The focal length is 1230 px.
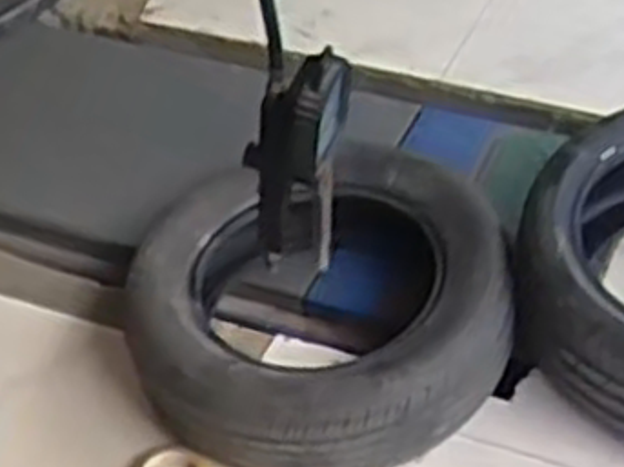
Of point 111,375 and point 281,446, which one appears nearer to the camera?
point 281,446

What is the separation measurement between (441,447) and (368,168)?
0.48 meters

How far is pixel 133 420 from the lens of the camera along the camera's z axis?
1.90m

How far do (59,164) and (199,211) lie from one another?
73.8 centimetres

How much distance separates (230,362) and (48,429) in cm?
31.0

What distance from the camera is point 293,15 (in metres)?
2.63

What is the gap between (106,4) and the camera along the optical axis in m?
2.71

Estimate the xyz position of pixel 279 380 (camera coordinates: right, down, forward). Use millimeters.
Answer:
(-45, 203, 1705)

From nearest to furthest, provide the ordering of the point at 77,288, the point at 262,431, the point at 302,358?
1. the point at 262,431
2. the point at 302,358
3. the point at 77,288

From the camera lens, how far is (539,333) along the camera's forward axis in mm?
1818

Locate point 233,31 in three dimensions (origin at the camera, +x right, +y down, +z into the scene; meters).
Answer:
(-0.165, -0.428, 2.642)

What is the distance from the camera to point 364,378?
168.3cm

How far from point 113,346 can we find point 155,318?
0.24 metres

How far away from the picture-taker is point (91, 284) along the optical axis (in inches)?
84.24

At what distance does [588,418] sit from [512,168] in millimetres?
686

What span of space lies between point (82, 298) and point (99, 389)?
253 millimetres

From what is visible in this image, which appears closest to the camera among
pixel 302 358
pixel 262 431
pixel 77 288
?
pixel 262 431

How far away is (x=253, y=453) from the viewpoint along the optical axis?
1.72 m

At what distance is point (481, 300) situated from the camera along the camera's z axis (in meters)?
1.80

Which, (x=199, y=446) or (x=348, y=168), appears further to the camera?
(x=348, y=168)

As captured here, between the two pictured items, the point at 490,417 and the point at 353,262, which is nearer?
the point at 490,417

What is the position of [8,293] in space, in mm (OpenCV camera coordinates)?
(-508, 101, 2119)

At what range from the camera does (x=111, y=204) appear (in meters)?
2.60
